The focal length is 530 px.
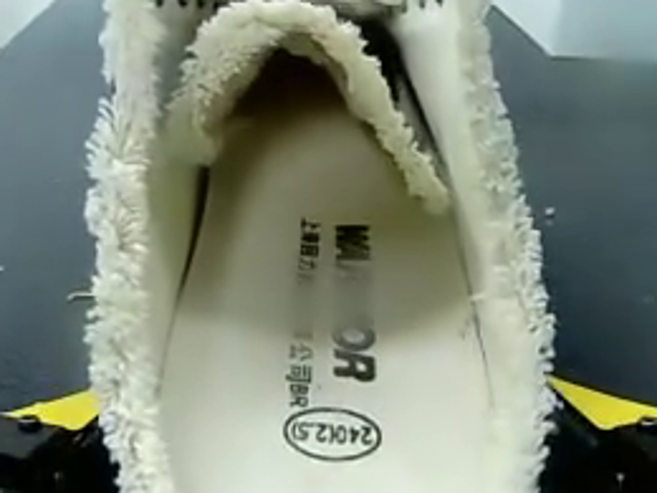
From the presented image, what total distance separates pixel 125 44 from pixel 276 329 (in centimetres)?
6.4

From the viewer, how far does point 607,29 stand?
279 mm

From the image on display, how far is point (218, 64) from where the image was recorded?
0.104 metres

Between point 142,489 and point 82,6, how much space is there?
436 mm

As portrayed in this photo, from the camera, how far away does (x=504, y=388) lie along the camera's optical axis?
0.079 m

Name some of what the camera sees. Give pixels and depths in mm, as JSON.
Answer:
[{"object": "tongue", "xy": [304, 29], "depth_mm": 103}, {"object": "insole", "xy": [319, 357], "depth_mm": 106}]

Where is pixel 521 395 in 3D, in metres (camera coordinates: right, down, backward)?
(0.029, 0.023, -0.076)

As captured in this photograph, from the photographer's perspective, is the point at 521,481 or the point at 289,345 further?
the point at 289,345

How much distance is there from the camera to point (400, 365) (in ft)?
0.340

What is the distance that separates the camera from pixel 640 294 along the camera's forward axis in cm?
15.3

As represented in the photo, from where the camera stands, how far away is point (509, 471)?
0.227 feet

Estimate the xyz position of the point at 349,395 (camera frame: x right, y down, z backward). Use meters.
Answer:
(0.004, 0.028, -0.099)

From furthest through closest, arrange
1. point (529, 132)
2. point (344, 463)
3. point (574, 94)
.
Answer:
1. point (574, 94)
2. point (529, 132)
3. point (344, 463)

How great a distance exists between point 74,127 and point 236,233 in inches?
6.01

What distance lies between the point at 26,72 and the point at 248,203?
0.249 meters

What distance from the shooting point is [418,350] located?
10.6cm

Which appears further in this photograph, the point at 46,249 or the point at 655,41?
the point at 655,41

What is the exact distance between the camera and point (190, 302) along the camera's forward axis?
0.111 m
